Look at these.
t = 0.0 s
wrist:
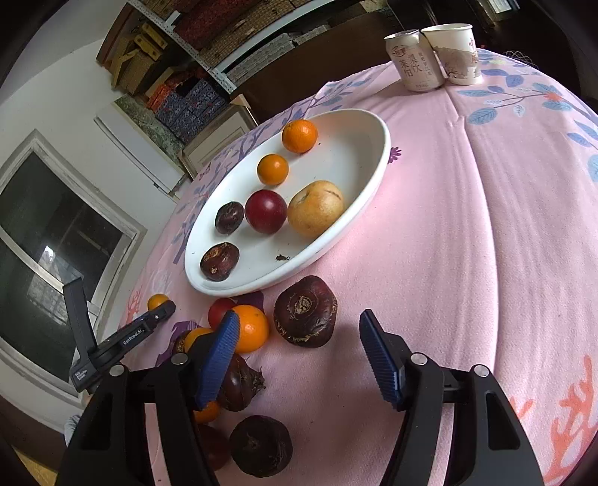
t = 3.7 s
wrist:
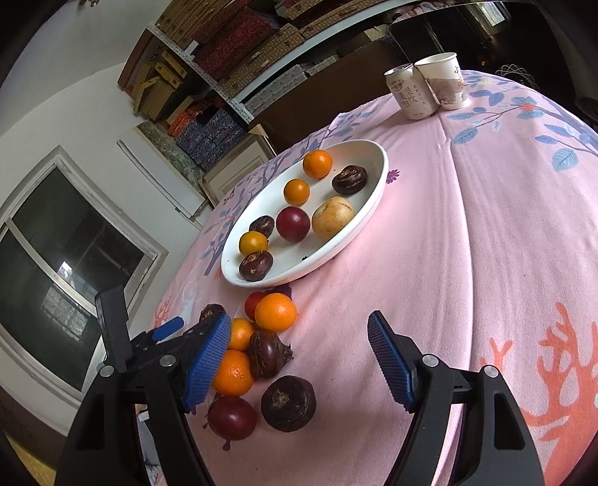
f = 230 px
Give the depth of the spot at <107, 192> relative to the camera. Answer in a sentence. The spot at <107, 192> has a depth from the camera of 1000 mm.
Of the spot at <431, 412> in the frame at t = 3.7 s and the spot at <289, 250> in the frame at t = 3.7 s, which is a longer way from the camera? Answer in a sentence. When the spot at <431, 412> in the frame at t = 3.7 s and the spot at <289, 250> in the frame at t = 3.7 s are compared by camera distance, the farther is the spot at <289, 250> in the frame at t = 3.7 s.
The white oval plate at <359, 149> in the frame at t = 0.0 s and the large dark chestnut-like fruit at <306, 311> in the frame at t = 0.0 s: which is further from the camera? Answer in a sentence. Seen from the camera, of the white oval plate at <359, 149> in the frame at t = 0.0 s and the large dark chestnut-like fruit at <306, 311> in the frame at t = 0.0 s the further one is the white oval plate.
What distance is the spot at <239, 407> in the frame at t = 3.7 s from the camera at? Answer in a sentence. Seen from the camera, the spot at <239, 407> in the frame at t = 3.7 s lies at a depth of 148 mm.
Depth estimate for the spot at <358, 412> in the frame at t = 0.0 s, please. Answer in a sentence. From where the picture was taken, the spot at <358, 412> in the frame at t = 0.0 s is about 97 mm away.
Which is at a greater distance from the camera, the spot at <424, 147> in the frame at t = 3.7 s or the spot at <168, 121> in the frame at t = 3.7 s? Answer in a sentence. From the camera's viewpoint, the farther of the spot at <424, 147> in the frame at t = 3.7 s and the spot at <168, 121> in the frame at t = 3.7 s is the spot at <168, 121> in the frame at t = 3.7 s.
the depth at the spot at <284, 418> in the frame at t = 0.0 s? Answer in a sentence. The scene depth at the spot at <284, 418> in the frame at t = 0.0 s is 117 mm.
